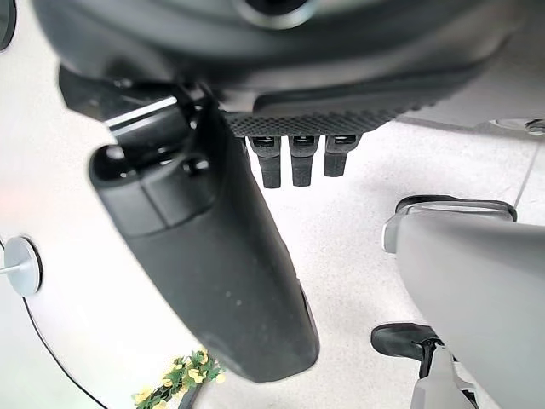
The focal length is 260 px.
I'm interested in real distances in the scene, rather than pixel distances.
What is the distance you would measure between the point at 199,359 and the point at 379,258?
538 millimetres

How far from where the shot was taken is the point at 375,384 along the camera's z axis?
0.58 m

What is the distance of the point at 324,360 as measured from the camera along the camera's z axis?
618 mm

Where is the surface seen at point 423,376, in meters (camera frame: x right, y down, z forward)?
(0.263, 0.285, 0.446)

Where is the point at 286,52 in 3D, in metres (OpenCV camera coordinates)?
(0.003, -0.029, 0.047)

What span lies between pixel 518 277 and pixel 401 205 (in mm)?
382

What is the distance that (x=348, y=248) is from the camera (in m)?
0.57

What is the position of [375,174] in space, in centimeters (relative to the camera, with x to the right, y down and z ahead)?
(21.7, -8.1, 53.9)

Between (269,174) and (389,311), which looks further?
(389,311)

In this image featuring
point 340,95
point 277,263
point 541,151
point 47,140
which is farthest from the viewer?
point 47,140

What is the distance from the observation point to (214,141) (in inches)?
2.36

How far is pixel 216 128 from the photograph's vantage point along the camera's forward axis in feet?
0.20

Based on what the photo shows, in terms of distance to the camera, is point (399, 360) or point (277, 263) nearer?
point (277, 263)

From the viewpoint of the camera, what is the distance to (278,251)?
3.24 inches

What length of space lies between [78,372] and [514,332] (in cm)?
124.0

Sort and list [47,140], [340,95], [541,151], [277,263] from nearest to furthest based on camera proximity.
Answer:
[340,95] < [277,263] < [541,151] < [47,140]

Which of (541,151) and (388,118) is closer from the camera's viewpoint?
(388,118)

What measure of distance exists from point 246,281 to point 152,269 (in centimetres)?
2.5

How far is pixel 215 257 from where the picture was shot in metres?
0.06

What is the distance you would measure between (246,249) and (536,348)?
0.18m

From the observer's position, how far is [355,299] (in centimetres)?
58.2

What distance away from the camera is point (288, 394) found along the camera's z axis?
2.156 feet

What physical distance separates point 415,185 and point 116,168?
1.856ft
